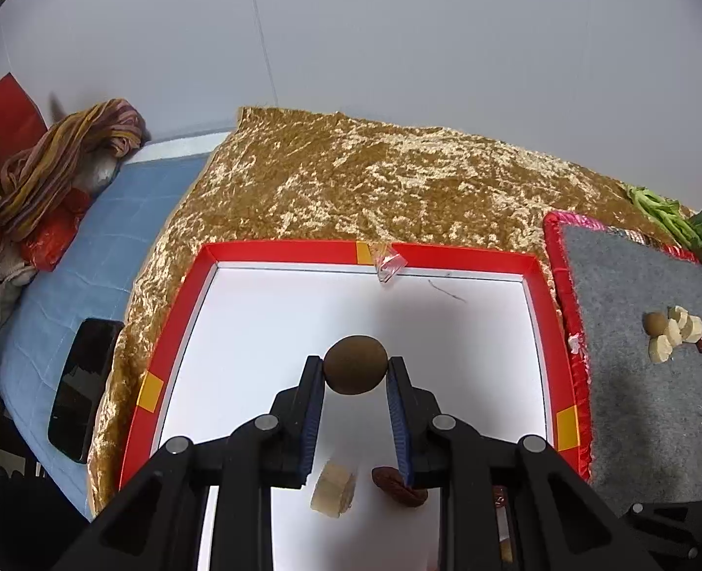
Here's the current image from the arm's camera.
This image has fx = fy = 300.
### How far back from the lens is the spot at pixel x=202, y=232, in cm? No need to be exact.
26 cm

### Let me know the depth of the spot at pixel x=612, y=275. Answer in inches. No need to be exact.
8 in

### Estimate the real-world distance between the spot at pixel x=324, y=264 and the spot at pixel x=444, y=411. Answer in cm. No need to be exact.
13 cm

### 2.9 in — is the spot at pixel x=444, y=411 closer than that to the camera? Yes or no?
no

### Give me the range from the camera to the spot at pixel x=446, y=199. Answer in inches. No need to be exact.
10 in

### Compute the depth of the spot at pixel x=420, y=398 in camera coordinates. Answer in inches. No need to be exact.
4 in

